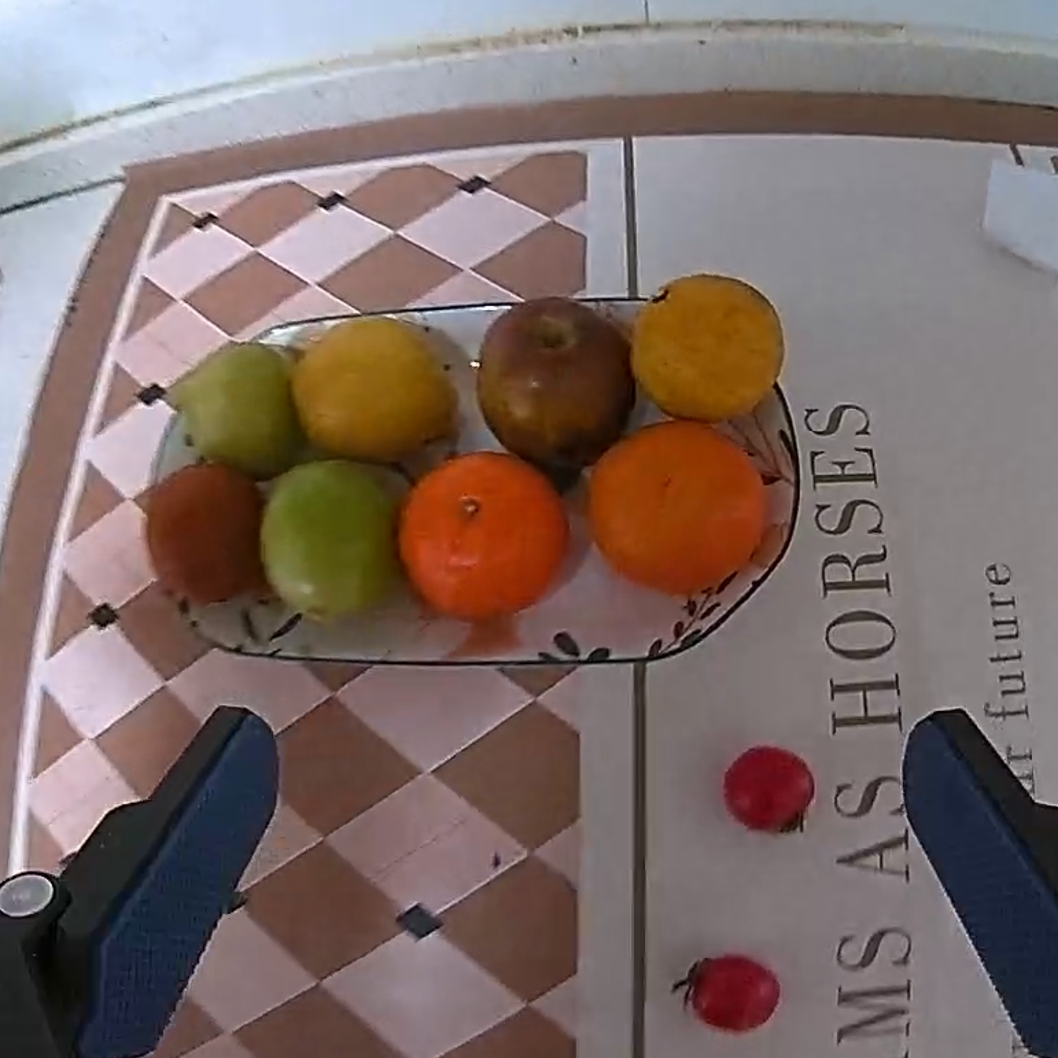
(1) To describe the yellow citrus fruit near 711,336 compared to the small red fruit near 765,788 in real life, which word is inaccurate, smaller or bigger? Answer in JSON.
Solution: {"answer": "smaller"}
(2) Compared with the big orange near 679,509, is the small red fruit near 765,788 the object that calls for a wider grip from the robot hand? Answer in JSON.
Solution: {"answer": "no"}
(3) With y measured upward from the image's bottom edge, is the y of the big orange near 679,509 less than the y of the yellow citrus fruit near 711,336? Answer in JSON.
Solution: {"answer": "yes"}
